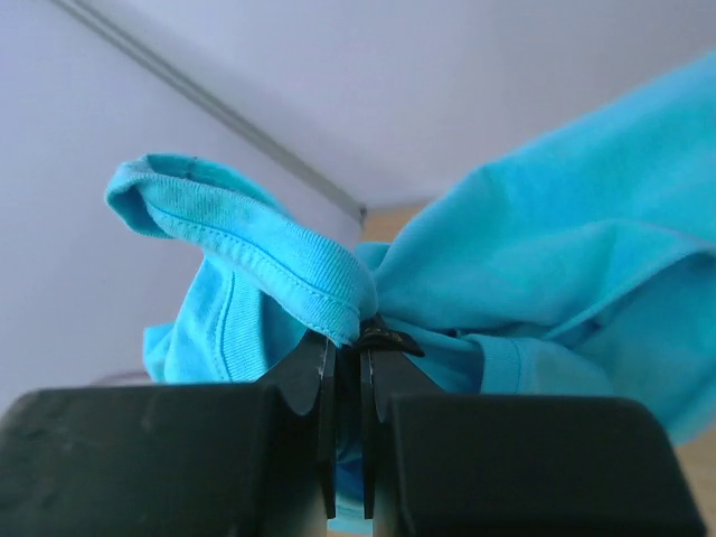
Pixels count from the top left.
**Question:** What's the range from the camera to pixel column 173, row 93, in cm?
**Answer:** It's 76.7 cm away.

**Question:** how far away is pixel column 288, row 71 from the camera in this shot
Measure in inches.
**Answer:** It's about 26.2 in away.

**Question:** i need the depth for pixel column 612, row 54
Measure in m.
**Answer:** Approximately 0.476 m.

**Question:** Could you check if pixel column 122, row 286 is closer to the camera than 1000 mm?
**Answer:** Yes.

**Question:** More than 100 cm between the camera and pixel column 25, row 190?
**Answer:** No.

